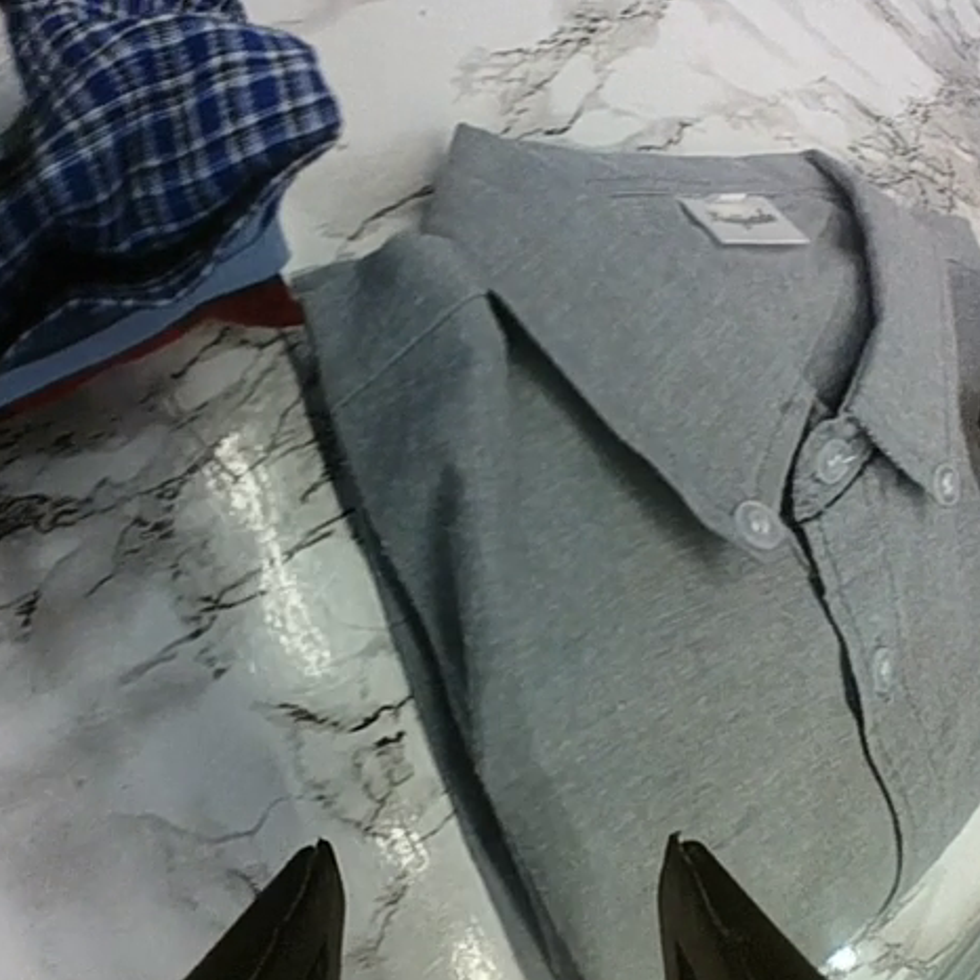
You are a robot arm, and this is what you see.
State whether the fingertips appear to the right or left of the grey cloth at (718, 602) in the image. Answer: Left.
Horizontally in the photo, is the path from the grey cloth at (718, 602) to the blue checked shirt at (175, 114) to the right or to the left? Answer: Left.
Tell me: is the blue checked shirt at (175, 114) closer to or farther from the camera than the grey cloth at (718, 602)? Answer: Closer.
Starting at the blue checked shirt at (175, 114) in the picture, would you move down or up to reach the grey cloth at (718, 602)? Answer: Down.
